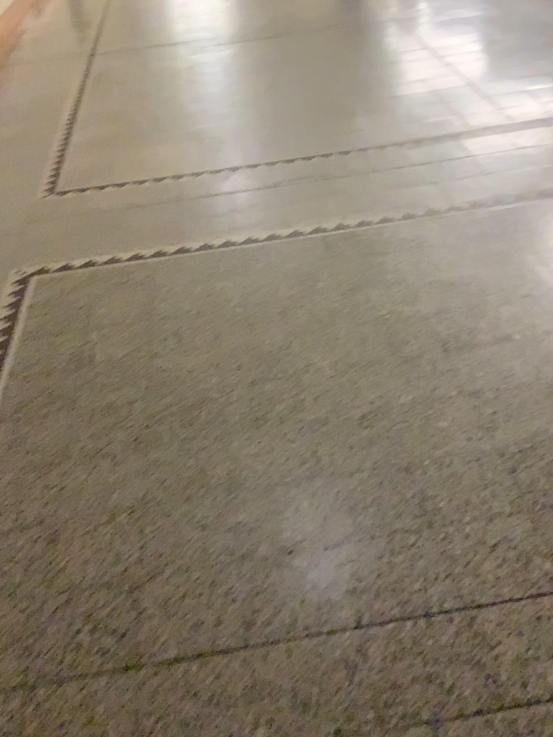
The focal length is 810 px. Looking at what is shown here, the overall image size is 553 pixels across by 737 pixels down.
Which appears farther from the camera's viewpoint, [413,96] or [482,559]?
[413,96]

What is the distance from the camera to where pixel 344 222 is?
9.52 ft

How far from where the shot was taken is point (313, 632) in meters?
1.52

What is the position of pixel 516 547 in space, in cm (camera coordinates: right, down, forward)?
(48, 35, 163)

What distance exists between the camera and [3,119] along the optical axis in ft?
14.3

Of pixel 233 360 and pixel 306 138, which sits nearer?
pixel 233 360

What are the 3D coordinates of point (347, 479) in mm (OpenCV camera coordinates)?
(162, 249, 1847)

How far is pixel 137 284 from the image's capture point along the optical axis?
2.68m

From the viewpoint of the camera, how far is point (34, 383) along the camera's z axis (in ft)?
7.47

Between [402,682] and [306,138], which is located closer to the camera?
[402,682]

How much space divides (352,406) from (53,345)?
950mm

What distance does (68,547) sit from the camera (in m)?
1.76

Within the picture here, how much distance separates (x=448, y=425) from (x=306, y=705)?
30.6 inches

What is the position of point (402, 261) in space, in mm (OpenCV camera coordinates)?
(409, -351, 2621)

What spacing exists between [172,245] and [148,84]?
213 centimetres

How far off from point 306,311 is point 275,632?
1118mm

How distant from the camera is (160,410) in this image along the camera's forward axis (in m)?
2.12

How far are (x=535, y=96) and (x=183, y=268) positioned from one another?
2.12m

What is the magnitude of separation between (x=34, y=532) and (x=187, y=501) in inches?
13.2

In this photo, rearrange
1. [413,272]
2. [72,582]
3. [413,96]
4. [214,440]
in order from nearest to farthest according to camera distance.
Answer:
[72,582] → [214,440] → [413,272] → [413,96]

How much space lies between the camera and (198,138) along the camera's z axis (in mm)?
3809

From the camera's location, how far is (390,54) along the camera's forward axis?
4.64 m

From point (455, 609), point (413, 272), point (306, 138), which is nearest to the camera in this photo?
point (455, 609)
